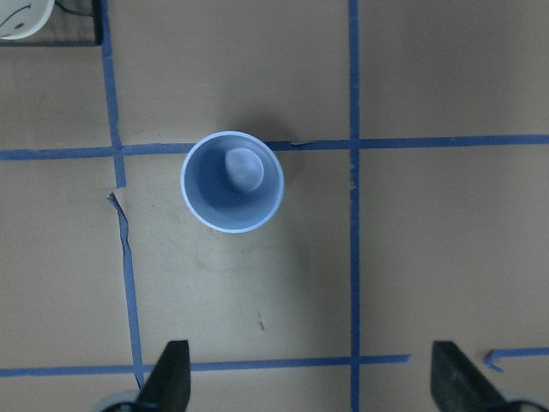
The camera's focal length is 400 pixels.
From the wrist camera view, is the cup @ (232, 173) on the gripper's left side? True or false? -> True
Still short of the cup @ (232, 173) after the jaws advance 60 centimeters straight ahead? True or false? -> False
